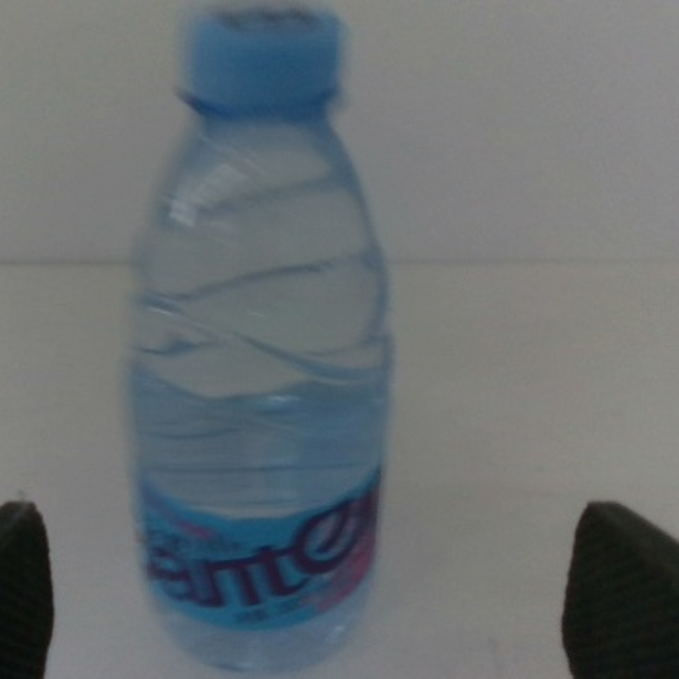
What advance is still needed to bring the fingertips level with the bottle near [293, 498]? about 7.3 cm
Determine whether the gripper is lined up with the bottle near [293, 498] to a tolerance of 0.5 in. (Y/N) N
